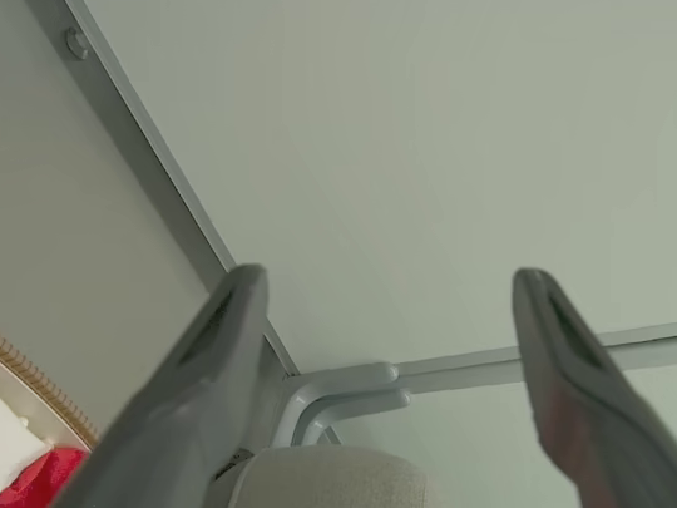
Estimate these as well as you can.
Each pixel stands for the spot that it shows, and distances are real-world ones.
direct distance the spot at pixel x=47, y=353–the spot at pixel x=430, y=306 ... 49 cm
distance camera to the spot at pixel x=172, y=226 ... 90 cm
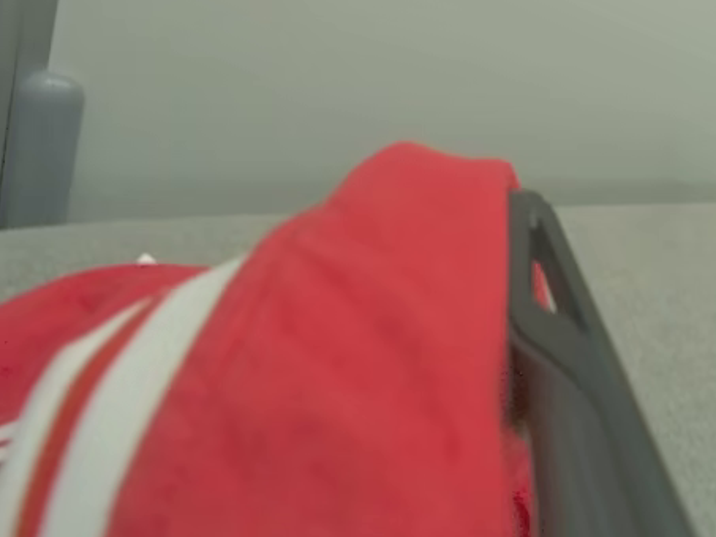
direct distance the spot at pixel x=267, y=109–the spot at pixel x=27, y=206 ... 19 cm
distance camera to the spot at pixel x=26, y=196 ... 59 cm
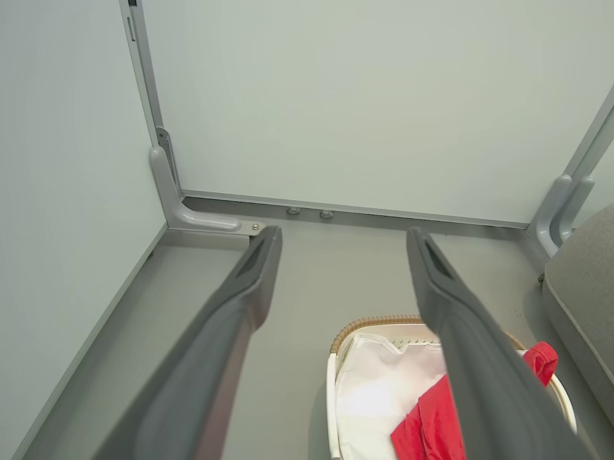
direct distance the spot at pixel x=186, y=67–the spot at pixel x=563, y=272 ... 85 cm
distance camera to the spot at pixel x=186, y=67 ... 65 cm
